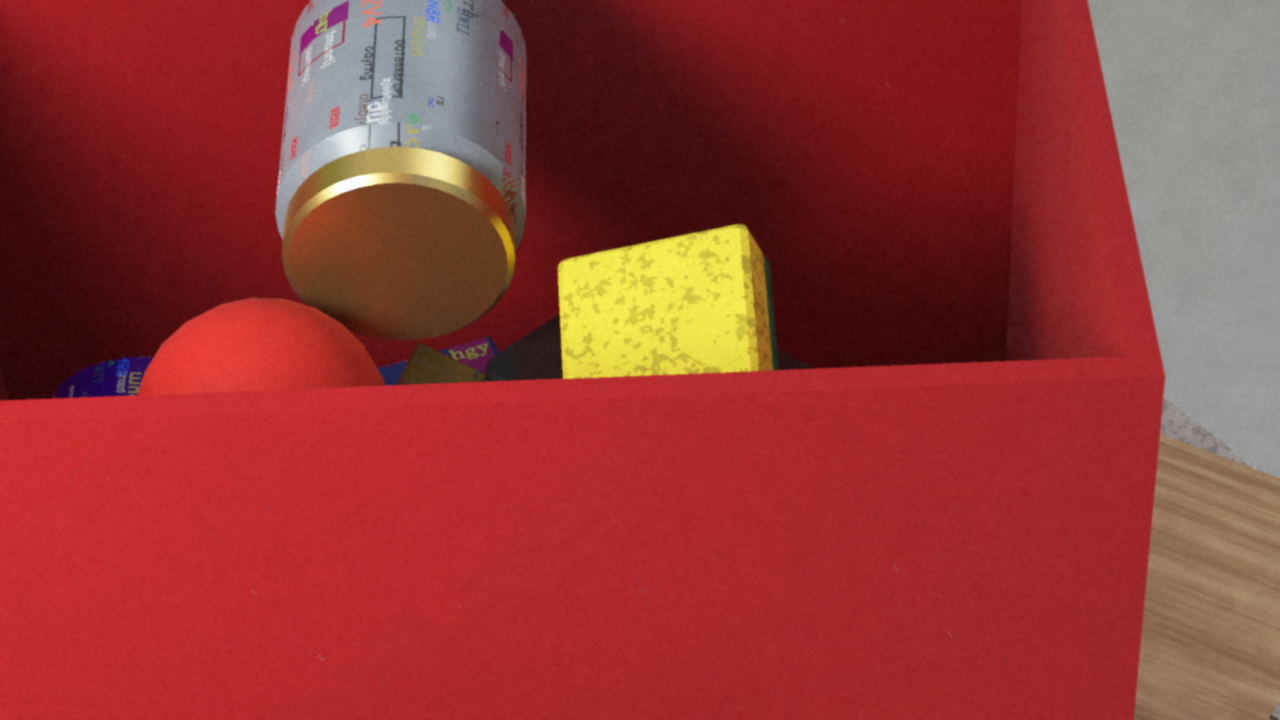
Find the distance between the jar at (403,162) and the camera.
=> About 33.1 inches.
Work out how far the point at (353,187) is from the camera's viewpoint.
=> About 33.0 inches.
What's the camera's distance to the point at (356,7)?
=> About 35.0 inches.
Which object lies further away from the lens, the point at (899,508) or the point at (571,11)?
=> The point at (571,11).
